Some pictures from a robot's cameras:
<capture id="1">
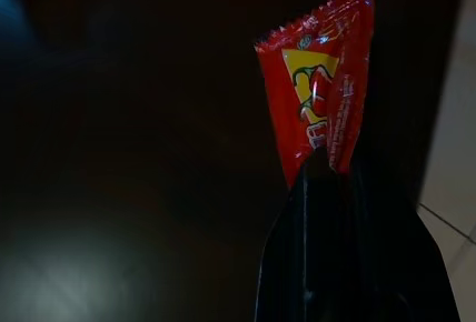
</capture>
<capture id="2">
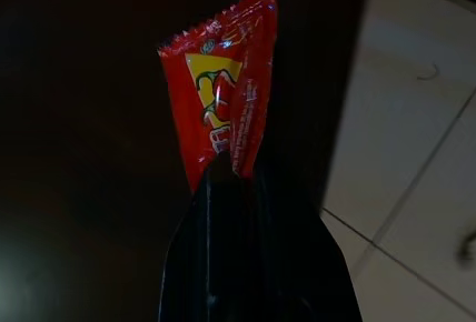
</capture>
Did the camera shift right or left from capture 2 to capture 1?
left
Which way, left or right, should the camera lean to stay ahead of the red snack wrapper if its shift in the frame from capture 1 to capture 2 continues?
left
